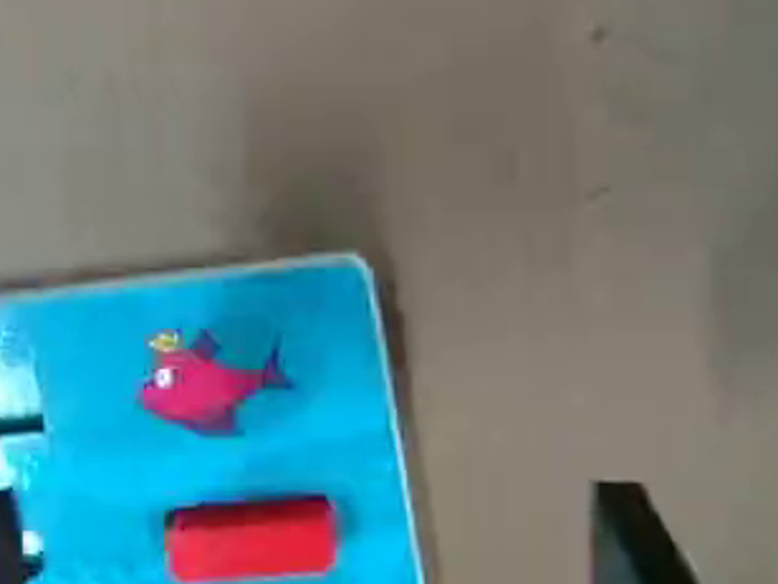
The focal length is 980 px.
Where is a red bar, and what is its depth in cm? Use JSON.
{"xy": [248, 537], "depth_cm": 18.5}
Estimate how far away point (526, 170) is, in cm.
17.9
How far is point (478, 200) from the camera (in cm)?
18.0
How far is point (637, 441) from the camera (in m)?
0.188
